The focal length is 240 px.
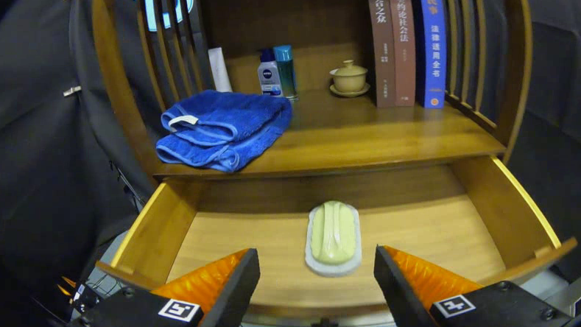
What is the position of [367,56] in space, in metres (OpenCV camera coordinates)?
(0.177, -0.290, 0.494)

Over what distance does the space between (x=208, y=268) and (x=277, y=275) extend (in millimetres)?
212

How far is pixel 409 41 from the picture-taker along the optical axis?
31.8cm

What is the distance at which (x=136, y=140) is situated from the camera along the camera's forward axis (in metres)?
0.307

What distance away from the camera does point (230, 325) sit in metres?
0.079

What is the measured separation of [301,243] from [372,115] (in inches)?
10.46

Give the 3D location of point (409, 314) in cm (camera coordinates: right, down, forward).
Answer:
(4.6, 7.3, 7.0)

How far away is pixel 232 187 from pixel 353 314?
337 millimetres

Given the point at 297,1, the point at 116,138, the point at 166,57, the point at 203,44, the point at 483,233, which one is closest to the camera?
the point at 483,233

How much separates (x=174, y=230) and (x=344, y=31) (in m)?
0.576

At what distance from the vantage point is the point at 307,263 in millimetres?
293

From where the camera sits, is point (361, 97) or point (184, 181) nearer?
point (184, 181)

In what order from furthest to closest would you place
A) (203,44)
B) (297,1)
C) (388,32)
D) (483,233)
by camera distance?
(203,44)
(297,1)
(388,32)
(483,233)

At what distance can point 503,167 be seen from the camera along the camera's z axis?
0.761 ft

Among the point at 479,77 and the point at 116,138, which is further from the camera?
the point at 116,138

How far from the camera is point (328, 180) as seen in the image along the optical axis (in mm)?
434

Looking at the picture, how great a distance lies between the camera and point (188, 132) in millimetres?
337

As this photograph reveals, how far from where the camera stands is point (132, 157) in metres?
1.104

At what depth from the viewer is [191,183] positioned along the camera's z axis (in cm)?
41.0

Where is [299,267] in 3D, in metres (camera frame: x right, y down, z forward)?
(0.008, 0.162, 0.299)

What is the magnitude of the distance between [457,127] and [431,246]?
211 mm

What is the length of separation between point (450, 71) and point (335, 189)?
13.52 inches

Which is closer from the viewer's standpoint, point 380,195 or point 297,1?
point 380,195
